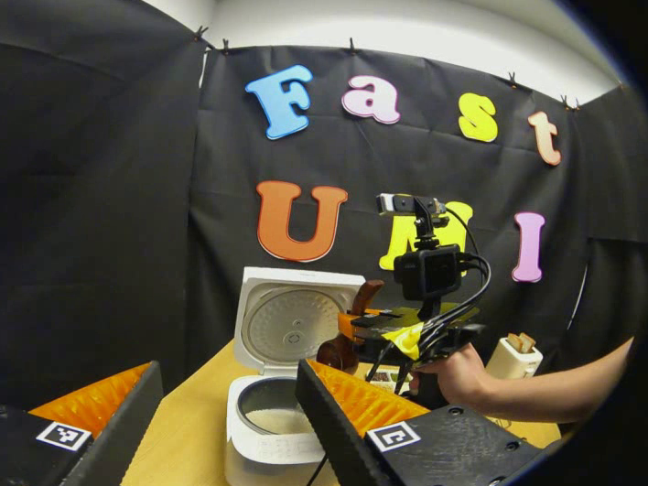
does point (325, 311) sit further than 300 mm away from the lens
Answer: yes
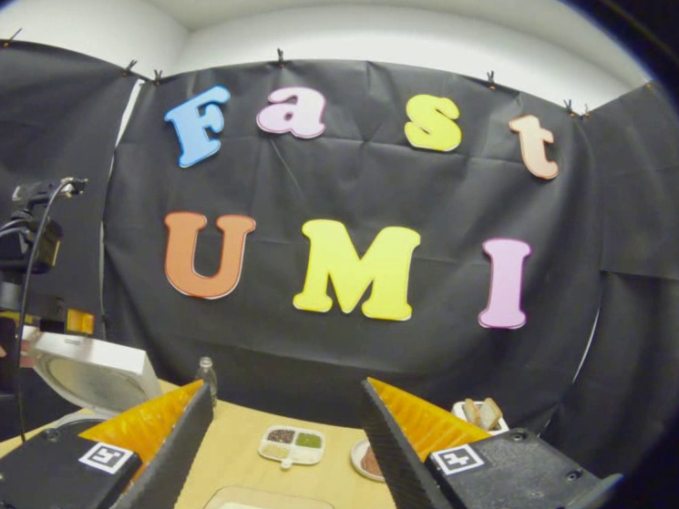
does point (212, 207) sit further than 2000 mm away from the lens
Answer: no
